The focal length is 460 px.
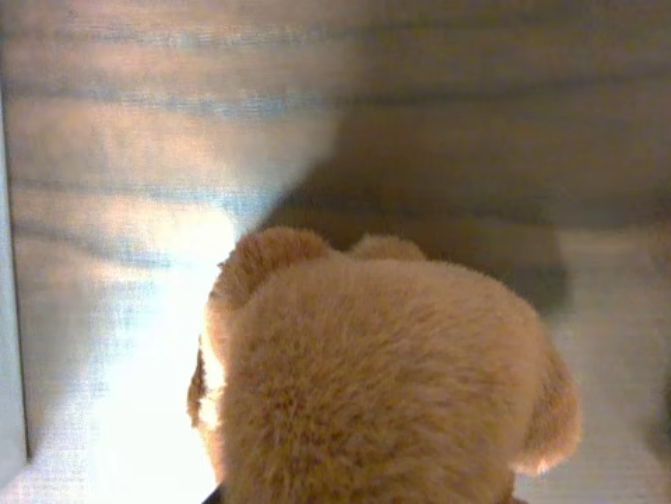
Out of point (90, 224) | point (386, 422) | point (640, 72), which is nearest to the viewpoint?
point (386, 422)

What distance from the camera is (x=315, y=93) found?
119mm

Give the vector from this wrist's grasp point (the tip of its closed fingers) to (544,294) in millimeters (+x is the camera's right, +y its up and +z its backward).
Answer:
(56, 22, -32)

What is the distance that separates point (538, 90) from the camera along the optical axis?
114 millimetres

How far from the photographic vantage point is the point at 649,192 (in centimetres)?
11.8

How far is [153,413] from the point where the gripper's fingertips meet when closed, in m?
0.082

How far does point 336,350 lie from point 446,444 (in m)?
0.020

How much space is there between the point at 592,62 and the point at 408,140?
0.050m

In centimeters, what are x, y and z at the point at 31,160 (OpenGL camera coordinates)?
(-8.5, 2.6, -12.9)

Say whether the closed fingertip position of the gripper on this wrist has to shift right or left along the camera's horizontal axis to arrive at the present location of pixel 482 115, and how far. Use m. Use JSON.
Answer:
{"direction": "right", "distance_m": 0.035}

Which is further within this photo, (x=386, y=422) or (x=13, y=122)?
(x=13, y=122)

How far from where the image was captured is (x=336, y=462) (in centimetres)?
6.0

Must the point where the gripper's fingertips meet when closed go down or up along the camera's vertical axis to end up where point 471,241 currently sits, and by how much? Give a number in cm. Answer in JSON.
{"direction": "up", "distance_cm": 3.7}

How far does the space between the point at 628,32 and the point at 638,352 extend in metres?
0.088

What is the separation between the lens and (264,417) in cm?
6.4

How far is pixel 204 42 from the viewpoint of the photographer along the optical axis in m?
0.118

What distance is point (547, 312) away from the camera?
0.420ft

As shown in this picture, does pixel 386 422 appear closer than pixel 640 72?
Yes

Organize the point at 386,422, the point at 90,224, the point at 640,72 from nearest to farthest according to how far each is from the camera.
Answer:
1. the point at 386,422
2. the point at 640,72
3. the point at 90,224

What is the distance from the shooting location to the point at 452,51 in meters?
0.113

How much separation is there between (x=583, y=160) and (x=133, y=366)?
0.472ft

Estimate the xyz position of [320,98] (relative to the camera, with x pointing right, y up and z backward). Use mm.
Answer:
(-4, 40, -119)

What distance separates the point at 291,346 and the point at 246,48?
0.085m

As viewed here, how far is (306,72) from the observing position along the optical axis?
11.8cm

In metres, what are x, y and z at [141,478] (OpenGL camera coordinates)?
(-0.064, -0.075, -0.153)

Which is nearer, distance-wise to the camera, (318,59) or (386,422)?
(386,422)

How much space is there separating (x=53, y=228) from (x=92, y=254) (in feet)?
0.043
